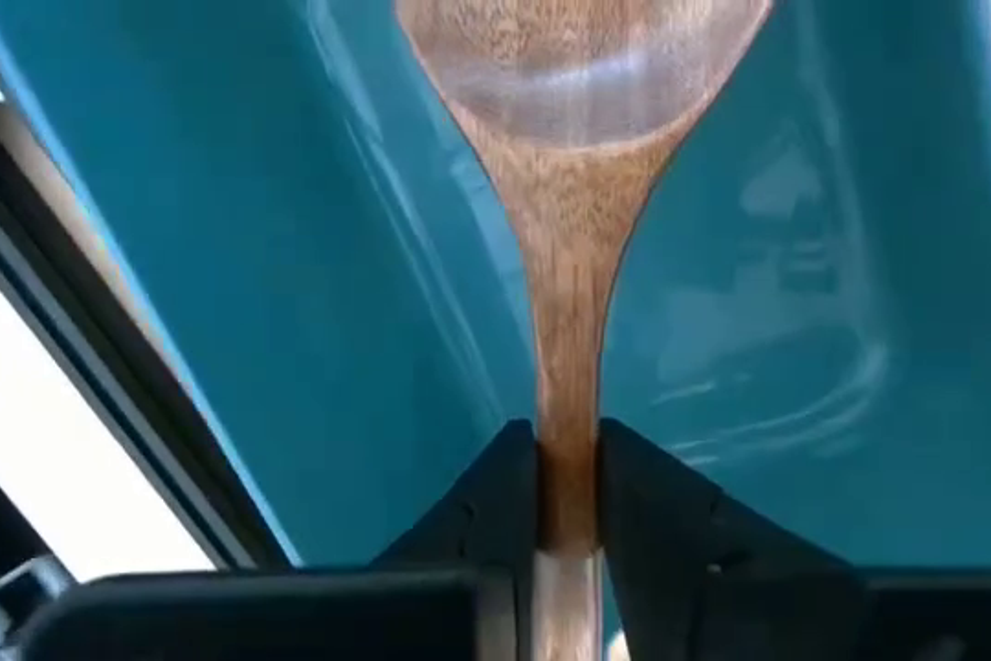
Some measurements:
State the distance between the gripper fingertips and the wooden spoon.

61 millimeters

